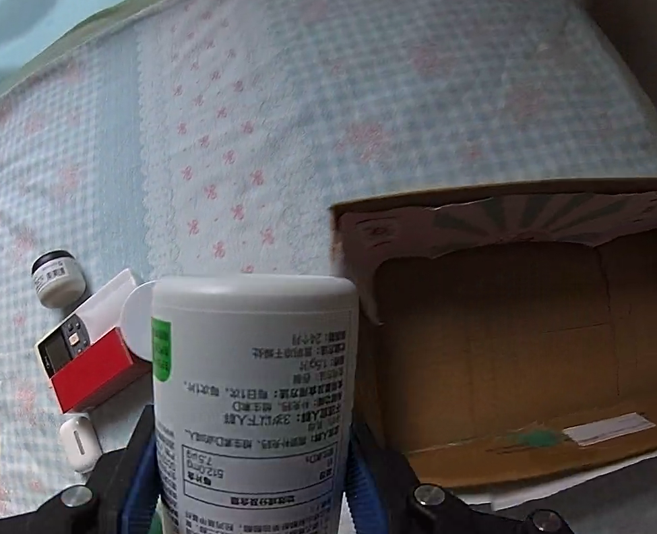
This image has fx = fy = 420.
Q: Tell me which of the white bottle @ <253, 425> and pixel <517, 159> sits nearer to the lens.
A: The white bottle @ <253, 425>
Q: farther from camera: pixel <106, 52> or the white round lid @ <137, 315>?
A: Pixel <106, 52>
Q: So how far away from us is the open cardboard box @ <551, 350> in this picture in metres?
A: 0.286 m
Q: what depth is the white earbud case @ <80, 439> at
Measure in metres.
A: 0.321 m
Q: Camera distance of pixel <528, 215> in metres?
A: 0.261 m
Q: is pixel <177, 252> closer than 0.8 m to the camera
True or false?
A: True
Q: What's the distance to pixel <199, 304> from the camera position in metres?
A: 0.076 m
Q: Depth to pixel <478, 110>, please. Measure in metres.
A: 0.350 m
